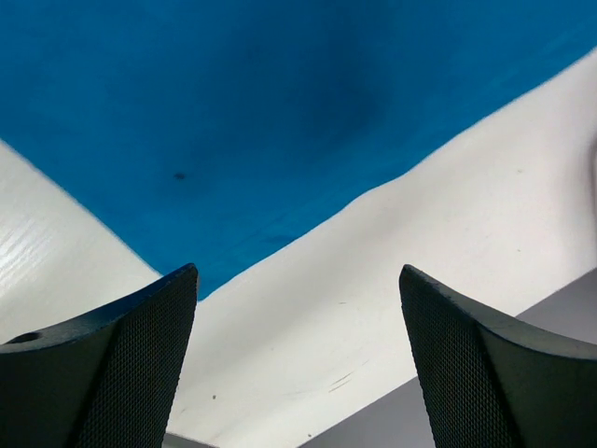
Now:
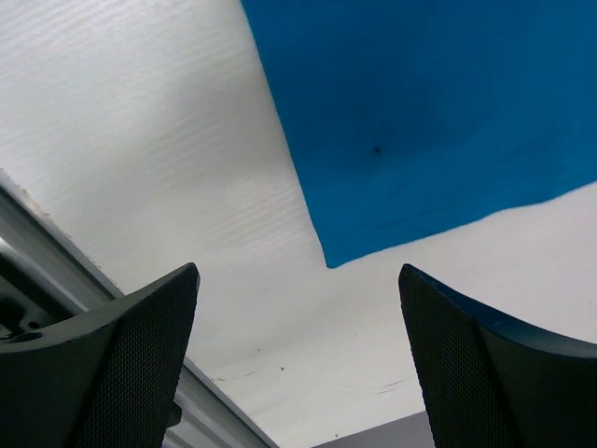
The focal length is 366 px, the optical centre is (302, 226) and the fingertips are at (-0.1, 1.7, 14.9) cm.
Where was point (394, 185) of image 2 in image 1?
[220, 205]
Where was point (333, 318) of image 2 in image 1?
[237, 342]
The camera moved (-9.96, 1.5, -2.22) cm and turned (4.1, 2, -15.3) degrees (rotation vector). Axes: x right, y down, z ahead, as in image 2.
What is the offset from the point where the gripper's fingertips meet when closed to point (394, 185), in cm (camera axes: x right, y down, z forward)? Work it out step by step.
Match in image 1: (220, 205)
Lens distortion: small
With the camera's turn undone = (220, 205) rotated by (-4.1, -2, 15.3) degrees = (212, 208)
Parallax in x = 212 − 394 = -182 px
Pixels from centre = 212 − 302 = -90 px
Depth = (focal length × move right − pixels from centre × move ahead) / parallax = (366 × (-9.96) − (-90) × (-2.22)) / (-182) = (-3645.36 − 199.8) / (-182) = -3845.16 / (-182) = 21.1 cm
Right of the camera = (x − centre x) × depth / focal length = (394 − 302) × 21.1 / 366 = 5.3 cm
Down from the camera = (y − centre y) × depth / focal length = (185 − 226) × 21.1 / 366 = -2.4 cm
Offset = (right, down, depth) − fingertips = (5.3, -2.4, 21.1) − (-0.1, 1.7, 14.9) = (5.4, -4.1, 6.2) cm
Between the fingers? no
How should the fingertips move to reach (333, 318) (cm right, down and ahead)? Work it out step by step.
Match in image 1: (237, 342)
Lens distortion: small
With the camera's turn undone = (237, 342) rotated by (-4.1, -2, 15.3) degrees = (189, 348)
Parallax in x = 189 − 333 = -144 px
Pixels from centre = 189 − 302 = -113 px
Depth = (focal length × move right − pixels from centre × move ahead) / parallax = (366 × (-9.96) − (-113) × (-2.22)) / (-144) = (-3645.36 − 250.86) / (-144) = -3896.22 / (-144) = 27.1 cm
Right of the camera = (x − centre x) × depth / focal length = (333 − 302) × 27.1 / 366 = 2.3 cm
Down from the camera = (y − centre y) × depth / focal length = (318 − 226) × 27.1 / 366 = 6.8 cm
Offset = (right, down, depth) − fingertips = (2.3, 6.8, 27.1) − (-0.1, 1.7, 14.9) = (2.4, 5.1, 12.2) cm
Between the fingers? no
